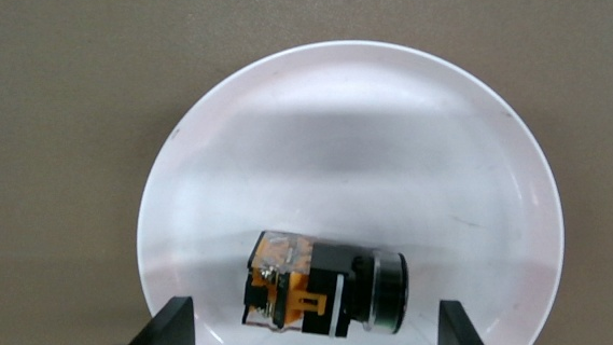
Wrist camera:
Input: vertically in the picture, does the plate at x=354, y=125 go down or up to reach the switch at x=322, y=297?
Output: down
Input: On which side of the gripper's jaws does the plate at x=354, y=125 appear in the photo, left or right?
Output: right
